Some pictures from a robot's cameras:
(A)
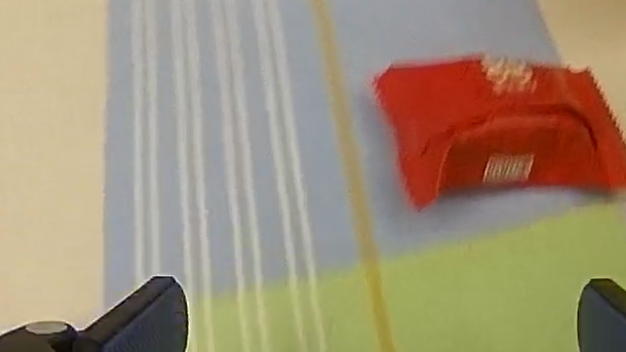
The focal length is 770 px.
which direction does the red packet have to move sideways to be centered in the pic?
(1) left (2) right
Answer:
1
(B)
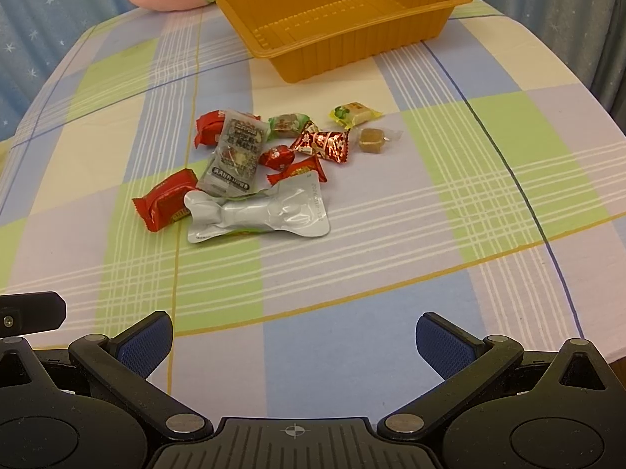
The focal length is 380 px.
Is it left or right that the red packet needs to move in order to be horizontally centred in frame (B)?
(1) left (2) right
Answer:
2
